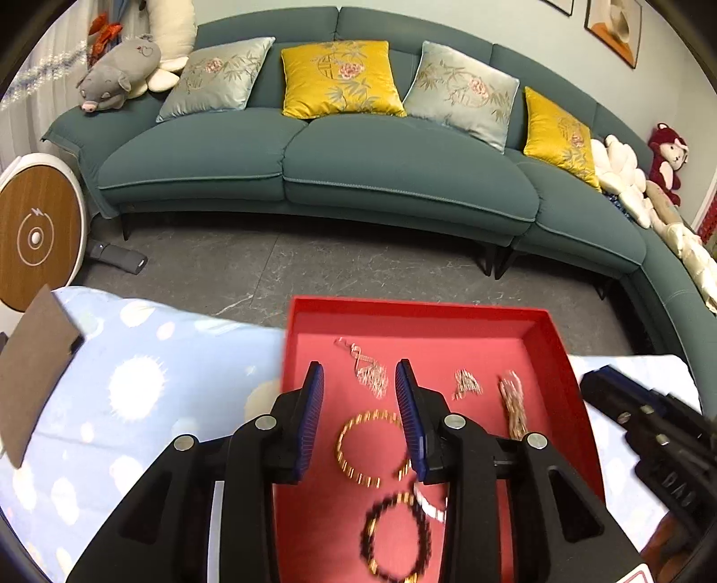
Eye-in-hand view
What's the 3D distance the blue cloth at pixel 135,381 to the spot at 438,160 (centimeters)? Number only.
73.2

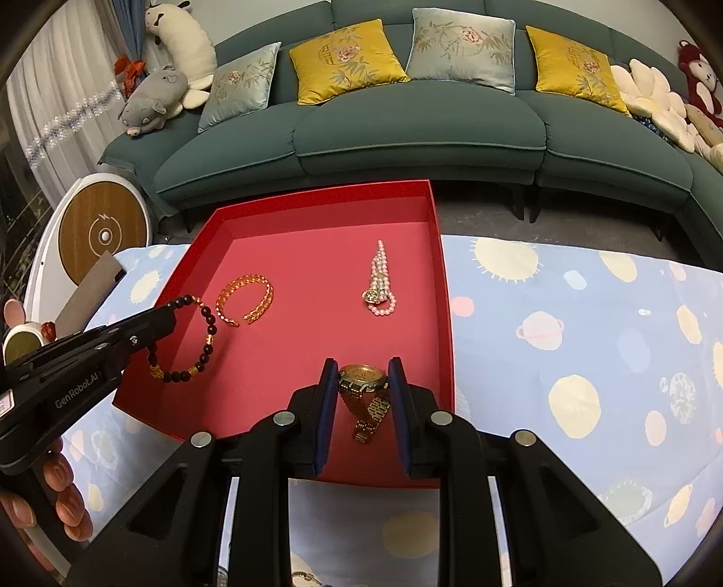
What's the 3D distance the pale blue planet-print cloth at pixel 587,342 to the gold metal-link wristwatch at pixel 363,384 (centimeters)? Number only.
17.6

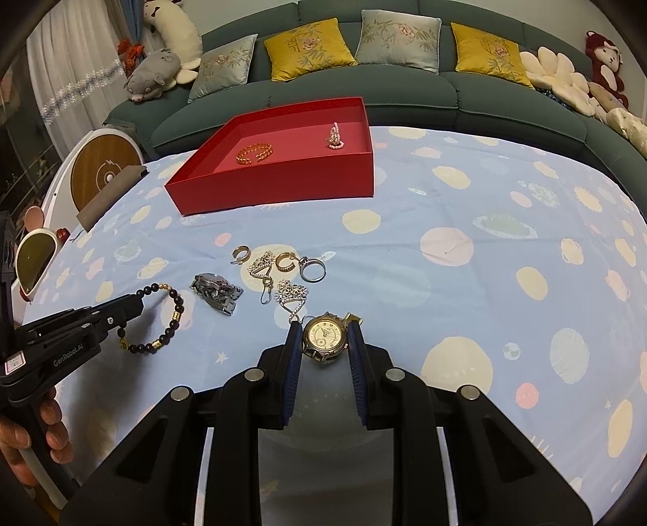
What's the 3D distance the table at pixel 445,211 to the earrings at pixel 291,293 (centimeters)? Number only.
16.1

